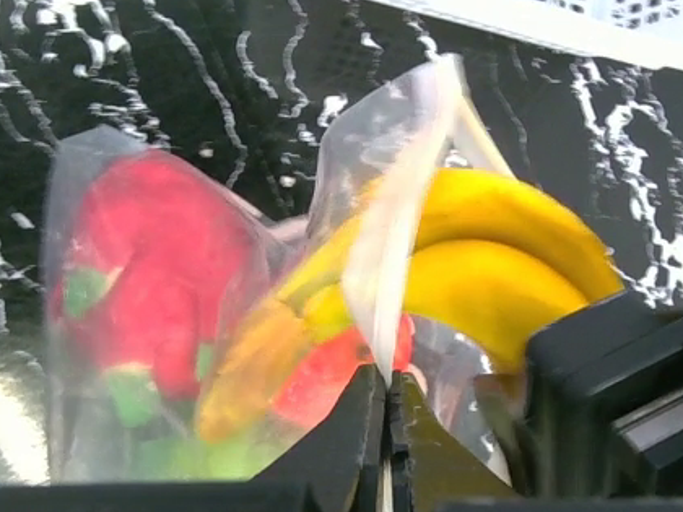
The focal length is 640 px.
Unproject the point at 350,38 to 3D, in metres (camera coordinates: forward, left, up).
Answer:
(0.401, -0.006, 0.134)

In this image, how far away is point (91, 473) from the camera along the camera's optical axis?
0.339m

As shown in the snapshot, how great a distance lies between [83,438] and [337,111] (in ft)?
0.772

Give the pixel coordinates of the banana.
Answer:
[501,256]

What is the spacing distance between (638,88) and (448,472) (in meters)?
0.457

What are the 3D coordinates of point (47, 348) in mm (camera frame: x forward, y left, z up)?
(350, 157, -50)

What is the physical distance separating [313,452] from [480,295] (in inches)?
3.58

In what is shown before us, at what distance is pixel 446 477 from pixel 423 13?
14.55 inches

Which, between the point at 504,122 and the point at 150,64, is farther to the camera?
the point at 504,122

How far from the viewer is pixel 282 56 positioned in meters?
0.389

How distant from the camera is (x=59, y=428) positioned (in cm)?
35.0

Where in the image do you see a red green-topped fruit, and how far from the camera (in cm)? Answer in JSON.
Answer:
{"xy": [143, 273], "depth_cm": 28.1}

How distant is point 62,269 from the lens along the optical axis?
343 mm

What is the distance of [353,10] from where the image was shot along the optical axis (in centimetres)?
40.2

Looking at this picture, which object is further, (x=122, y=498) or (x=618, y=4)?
(x=618, y=4)

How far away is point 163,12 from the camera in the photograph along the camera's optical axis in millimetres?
371

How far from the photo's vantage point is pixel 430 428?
105 millimetres

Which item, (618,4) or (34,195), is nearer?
(34,195)

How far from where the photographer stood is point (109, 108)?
362 mm
